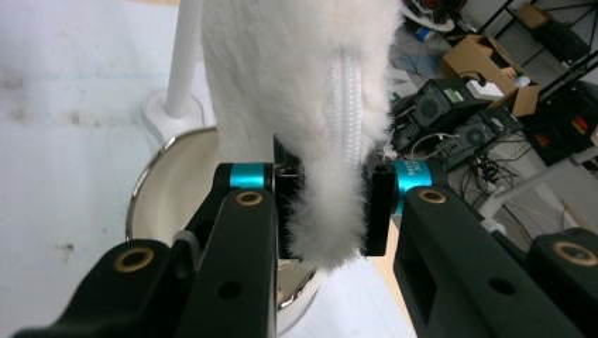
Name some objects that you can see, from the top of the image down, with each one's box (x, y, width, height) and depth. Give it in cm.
- white stand: [144, 0, 61, 144], 29.7 cm
- cardboard box: [516, 3, 35, 27], 235.6 cm
- white stand: [401, 4, 53, 28], 230.8 cm
- cardboard box: [440, 35, 100, 82], 208.5 cm
- white stand: [478, 146, 120, 72], 150.0 cm

